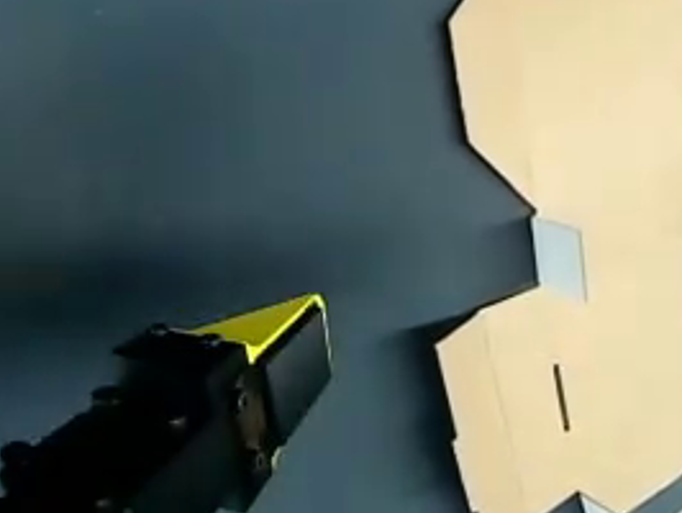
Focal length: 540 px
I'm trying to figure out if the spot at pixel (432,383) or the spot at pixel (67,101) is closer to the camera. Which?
The spot at pixel (67,101)
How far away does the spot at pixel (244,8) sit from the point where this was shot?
0.213 meters
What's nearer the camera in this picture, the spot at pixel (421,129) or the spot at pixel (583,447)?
The spot at pixel (421,129)
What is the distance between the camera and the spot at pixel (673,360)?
0.303 meters
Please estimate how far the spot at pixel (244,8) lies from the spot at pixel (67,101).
0.086 meters
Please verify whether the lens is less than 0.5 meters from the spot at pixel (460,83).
Yep
